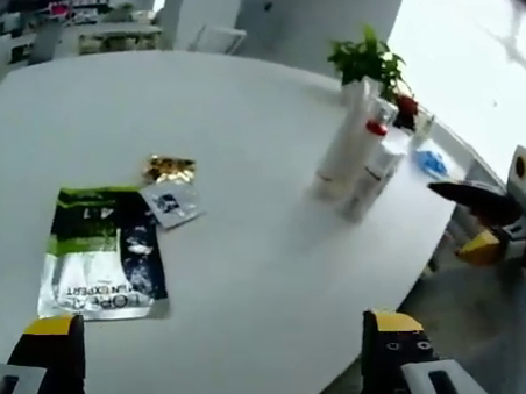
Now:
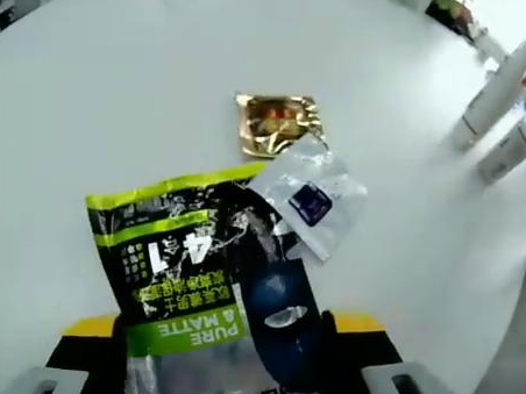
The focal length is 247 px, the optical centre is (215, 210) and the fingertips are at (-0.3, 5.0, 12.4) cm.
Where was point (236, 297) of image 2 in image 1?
[117, 234]
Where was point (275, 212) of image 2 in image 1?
[147, 205]
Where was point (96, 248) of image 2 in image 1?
[55, 208]
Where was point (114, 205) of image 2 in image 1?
[74, 192]
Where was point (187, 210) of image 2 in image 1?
[107, 199]
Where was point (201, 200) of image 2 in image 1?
[115, 196]
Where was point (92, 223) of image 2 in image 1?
[59, 197]
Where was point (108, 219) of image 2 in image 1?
[69, 197]
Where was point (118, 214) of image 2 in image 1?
[74, 196]
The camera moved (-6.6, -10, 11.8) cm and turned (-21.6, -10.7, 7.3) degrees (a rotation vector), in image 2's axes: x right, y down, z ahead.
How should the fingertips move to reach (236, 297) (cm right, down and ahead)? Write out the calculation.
Match in image 1: (117, 234)
Lens distortion: small
Without the rotation = (117, 234) rotated by (21.6, 10.7, -7.3) degrees = (164, 150)
Disparity in y = 150 - 297 = -147 px
Pixels from centre = 150 - 210 = -60 px
Depth = (focal length * move down - pixels from centre * move ahead) / disparity = (247 * (-10) - (-60) * 11.8) / (-147) = (-2470 - (-708)) / (-147) = -1762 / (-147) = 12.0 cm
Right of the camera: about 1.1 cm
Down from the camera: about 4.4 cm
Offset = (right, down, depth) - fingertips = (1.1, 4.4, 12.0) - (-0.3, 5.0, 12.4) = (1.4, -0.6, -0.4) cm
Between the fingers? yes
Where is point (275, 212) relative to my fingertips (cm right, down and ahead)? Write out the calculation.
Match in image 1: (147, 205)
Lens distortion: small
Without the rotation = (147, 205) rotated by (21.6, 10.7, -7.3) degrees = (186, 115)
Disparity in y = 115 - 212 = -97 px
Pixels from centre = 115 - 210 = -95 px
Depth = (focal length * move down - pixels from centre * move ahead) / disparity = (247 * (-10) - (-95) * 11.8) / (-97) = (-2470 - (-1121)) / (-97) = -1349 / (-97) = 13.9 cm
Right of the camera = (x - centre x) * depth / focal length = (275 - 215) * 13.9 / 247 = 3.4 cm
Down from the camera = (y - centre y) * depth / focal length = (212 - 210) * 13.9 / 247 = 0.1 cm
Offset = (right, down, depth) - fingertips = (3.4, 0.1, 13.9) - (-0.3, 5.0, 12.4) = (3.7, -4.9, 1.5) cm
Between the fingers? no
